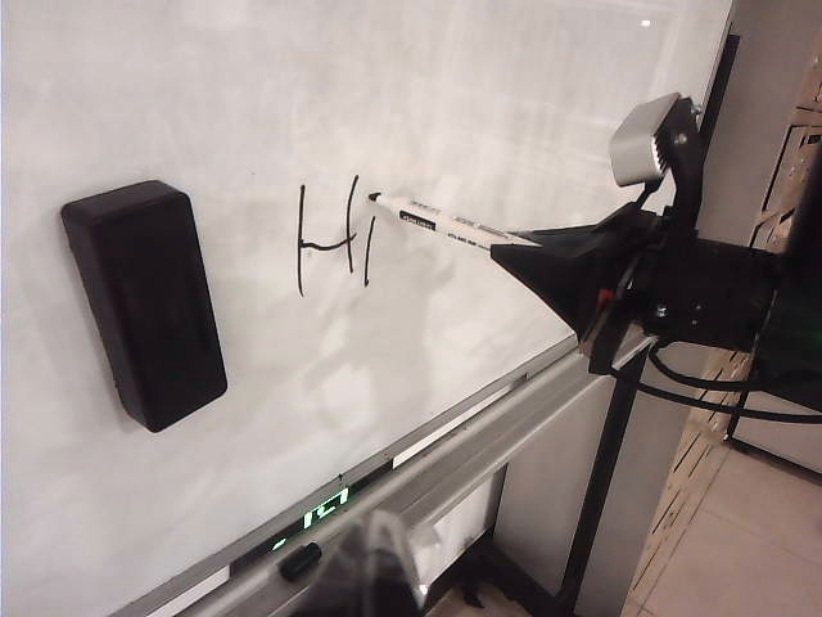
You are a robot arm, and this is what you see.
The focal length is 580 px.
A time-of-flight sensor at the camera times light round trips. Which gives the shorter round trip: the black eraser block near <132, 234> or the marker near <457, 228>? The black eraser block
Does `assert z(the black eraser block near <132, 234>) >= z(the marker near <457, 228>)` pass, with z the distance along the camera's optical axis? No
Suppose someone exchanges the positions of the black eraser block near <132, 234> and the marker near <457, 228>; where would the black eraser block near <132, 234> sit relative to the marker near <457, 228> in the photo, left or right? Right
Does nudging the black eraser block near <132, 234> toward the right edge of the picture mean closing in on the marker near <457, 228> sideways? Yes
